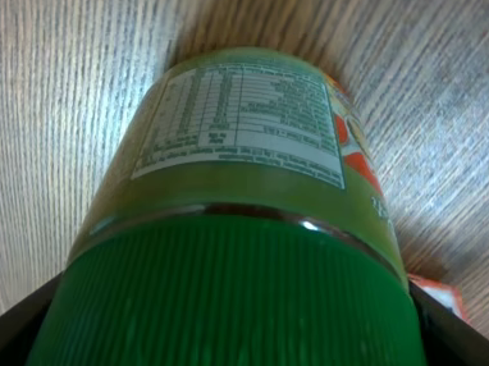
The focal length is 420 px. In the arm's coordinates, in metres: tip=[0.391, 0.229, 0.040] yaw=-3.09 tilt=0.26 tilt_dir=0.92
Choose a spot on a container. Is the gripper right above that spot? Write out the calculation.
Container: pixel (234, 273)
Spot straight below the gripper: (259, 156)
Error right in the picture ≈ 0.005 m (as if seen from straight overhead; perspective puts the point's pixel left of the landing spot)
Error up in the picture ≈ 0.037 m (as if seen from straight overhead; perspective puts the point's pixel below the landing spot)
Picture right, in the arm's axes = (cos(yaw), sin(yaw)) = (cos(-3.09), sin(-3.09)) = (-0.999, -0.052)
Picture up, in the arm's axes = (-sin(yaw), cos(yaw)) = (0.052, -0.999)
Move = error right × picture right + error up × picture up = 0.005 × (-0.999, -0.052) + 0.037 × (0.052, -0.999) = (-0.003, -0.037) m
New position = tip + move = (0.391, 0.229) + (-0.003, -0.037) = (0.388, 0.192) m
Distance to move = √((-0.003)² + (-0.037)²) = 0.037 m
Lined up (within 0.02 m)? 0.037 ≥ 0.02, so no
